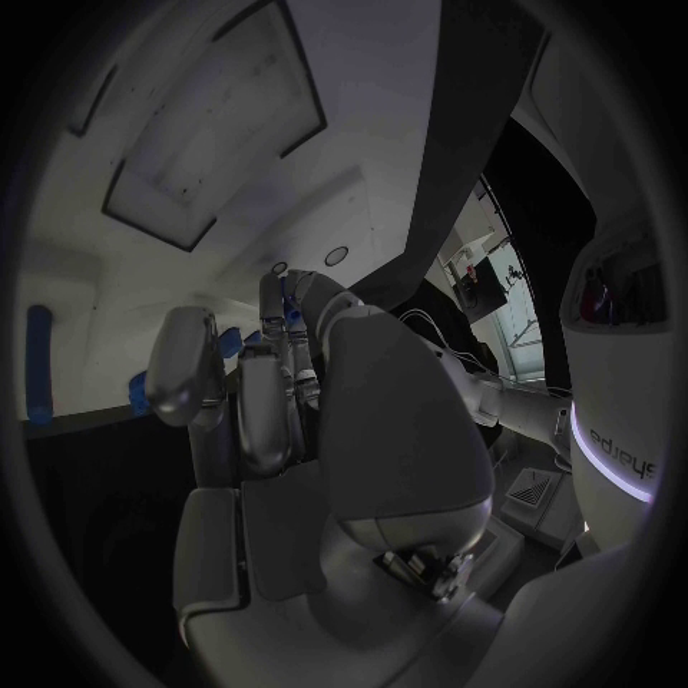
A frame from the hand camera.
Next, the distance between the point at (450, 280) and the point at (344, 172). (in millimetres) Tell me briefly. From the point at (450, 280) to the point at (344, 172) it is 1811 mm.
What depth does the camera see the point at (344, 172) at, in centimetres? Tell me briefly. The camera is separated from the point at (344, 172) by 8.9 cm.
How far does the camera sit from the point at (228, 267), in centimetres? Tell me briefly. The depth of the point at (228, 267) is 10.6 cm.
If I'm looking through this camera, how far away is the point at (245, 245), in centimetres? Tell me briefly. The camera is separated from the point at (245, 245) by 9.9 cm.
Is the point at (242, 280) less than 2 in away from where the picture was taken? no
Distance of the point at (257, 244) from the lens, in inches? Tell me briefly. The distance from the camera to the point at (257, 244) is 4.1 in.
